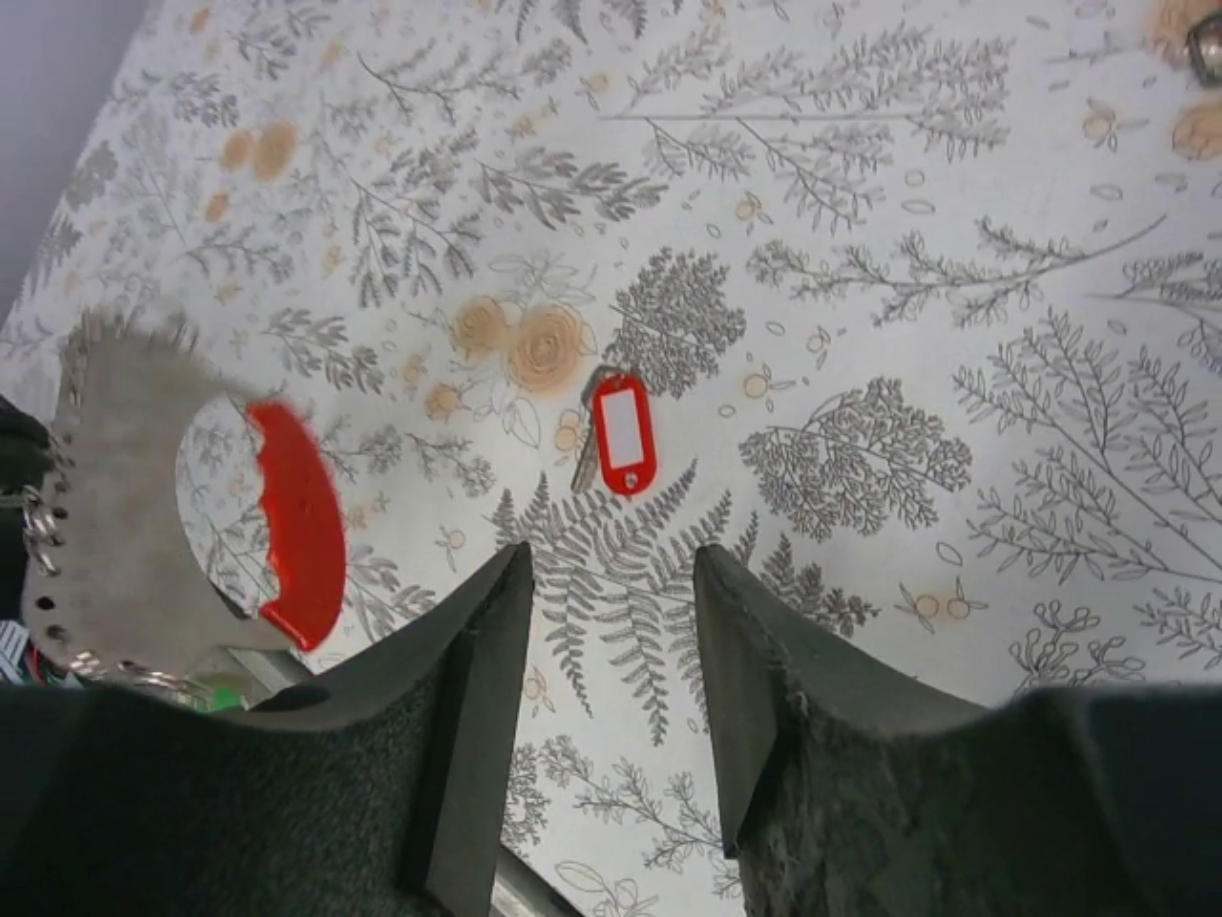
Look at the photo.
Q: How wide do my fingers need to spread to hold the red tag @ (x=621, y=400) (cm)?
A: About 2.2cm.
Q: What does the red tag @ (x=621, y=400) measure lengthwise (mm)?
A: About 48mm.
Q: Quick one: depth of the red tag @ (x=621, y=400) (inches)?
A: About 11.6in.
